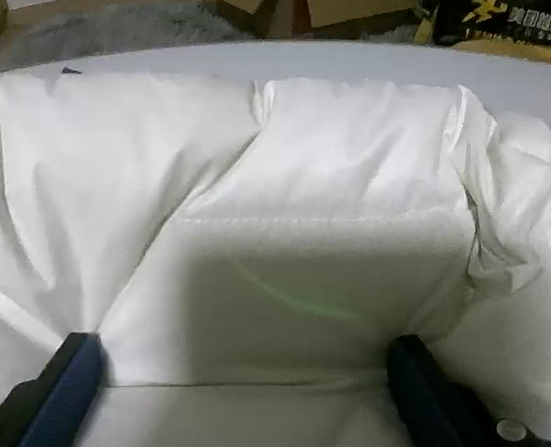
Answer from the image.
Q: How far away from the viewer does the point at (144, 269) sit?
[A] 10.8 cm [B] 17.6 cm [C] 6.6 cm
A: [A] 10.8 cm
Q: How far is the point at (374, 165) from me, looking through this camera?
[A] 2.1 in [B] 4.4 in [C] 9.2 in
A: [B] 4.4 in
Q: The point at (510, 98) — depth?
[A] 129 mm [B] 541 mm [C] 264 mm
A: [C] 264 mm
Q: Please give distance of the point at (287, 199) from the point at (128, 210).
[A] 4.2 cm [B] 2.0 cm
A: [A] 4.2 cm
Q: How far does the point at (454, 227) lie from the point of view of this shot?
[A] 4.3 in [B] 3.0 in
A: [A] 4.3 in
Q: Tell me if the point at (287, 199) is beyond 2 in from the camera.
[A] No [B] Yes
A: [B] Yes
